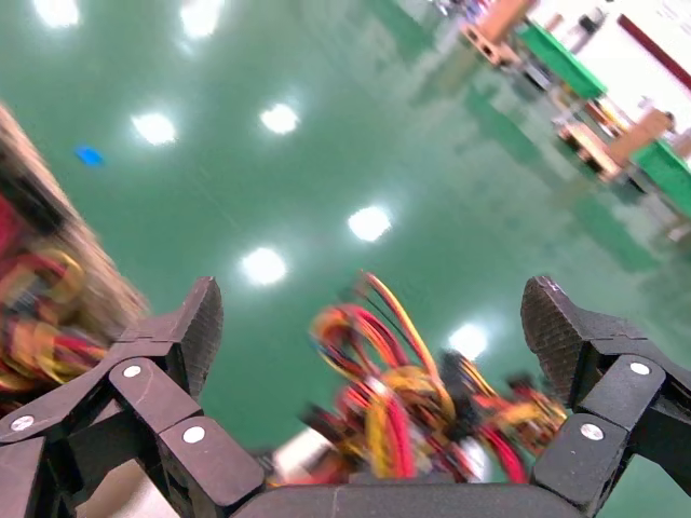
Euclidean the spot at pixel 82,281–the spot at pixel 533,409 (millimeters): 301
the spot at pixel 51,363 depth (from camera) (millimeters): 243
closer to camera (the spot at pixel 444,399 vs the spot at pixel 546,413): spot at pixel 444,399
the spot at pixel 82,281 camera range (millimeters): 281
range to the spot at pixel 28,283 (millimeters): 266
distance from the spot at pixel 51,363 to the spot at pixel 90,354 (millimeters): 21
